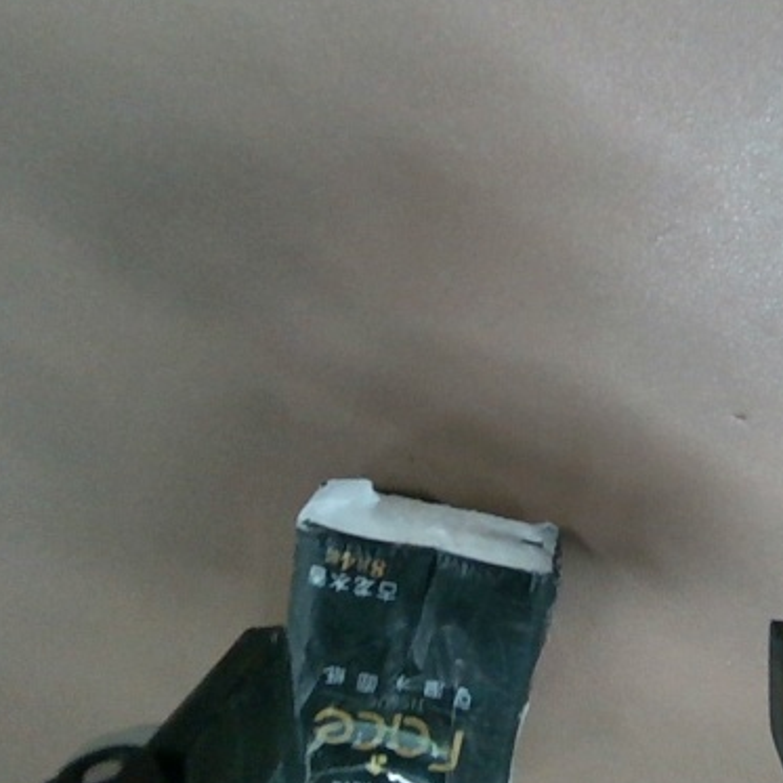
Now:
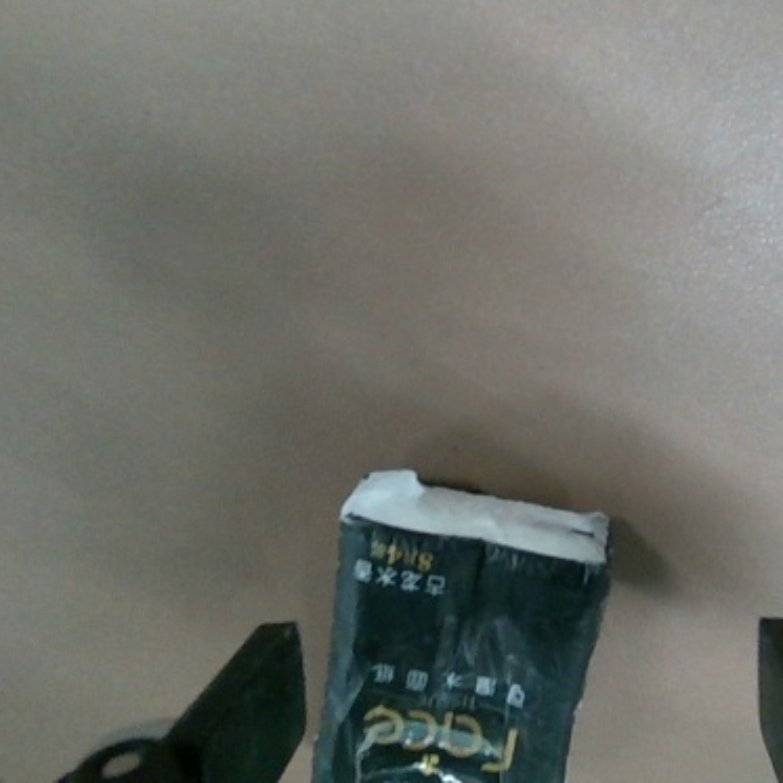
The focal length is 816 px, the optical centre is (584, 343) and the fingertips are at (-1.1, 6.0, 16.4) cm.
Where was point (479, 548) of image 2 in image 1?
[430, 556]
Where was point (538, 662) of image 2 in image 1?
[485, 667]
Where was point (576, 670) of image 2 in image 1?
[521, 675]
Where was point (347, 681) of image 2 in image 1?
[299, 682]
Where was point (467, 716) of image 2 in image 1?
[415, 718]
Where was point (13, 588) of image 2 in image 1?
out of view
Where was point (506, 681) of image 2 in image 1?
[454, 684]
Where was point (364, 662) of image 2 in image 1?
[316, 664]
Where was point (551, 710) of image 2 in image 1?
[496, 713]
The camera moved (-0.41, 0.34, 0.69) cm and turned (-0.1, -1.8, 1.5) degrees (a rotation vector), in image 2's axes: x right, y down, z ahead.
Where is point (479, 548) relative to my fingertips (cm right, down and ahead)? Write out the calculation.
Same point in image 1: (430, 556)
Lens distortion: small
Corrected for the turn = (430, 556) rotated by (0.1, 1.8, -1.5) degrees = (462, 557)
Shift in x = 462 - 479 = -17 px
Pixels from centre = 462 - 584 = -122 px
Depth = (focal length * move right - pixels from centre * move ahead) / shift = (816 * (-0.41) - (-122) * 0.69) / (-17) = (-334.56 - (-84.18)) / (-17) = -250.38 / (-17) = 14.7 cm
Right of the camera = (x - centre x) * depth / focal length = (479 - 584) * 14.7 / 816 = -1.9 cm
Down from the camera = (y - centre y) * depth / focal length = (548 - 343) * 14.7 / 816 = 3.7 cm
Offset = (right, down, depth) - fingertips = (-1.9, 3.7, 14.7) - (-1.1, 6.0, 16.4) = (-0.8, -2.3, -1.7) cm
Between the fingers? no
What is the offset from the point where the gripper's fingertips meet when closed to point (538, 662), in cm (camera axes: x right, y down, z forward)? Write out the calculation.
Same point in image 1: (485, 667)
Lens distortion: small
Corrected for the turn = (485, 667) rotated by (0.1, 1.8, -1.5) degrees = (519, 666)
Shift in x = 519 - 538 = -19 px
Pixels from centre = 519 - 584 = -65 px
Depth = (focal length * move right - pixels from centre * move ahead) / shift = (816 * (-0.41) - (-65) * 0.69) / (-19) = (-334.56 - (-44.85)) / (-19) = -289.71 / (-19) = 15.2 cm
Right of the camera = (x - centre x) * depth / focal length = (538 - 584) * 15.2 / 816 = -0.9 cm
Down from the camera = (y - centre y) * depth / focal length = (662 - 343) * 15.2 / 816 = 5.9 cm
Offset = (right, down, depth) - fingertips = (-0.9, 5.9, 15.2) - (-1.1, 6.0, 16.4) = (0.2, -0.1, -1.2) cm
Between the fingers? yes
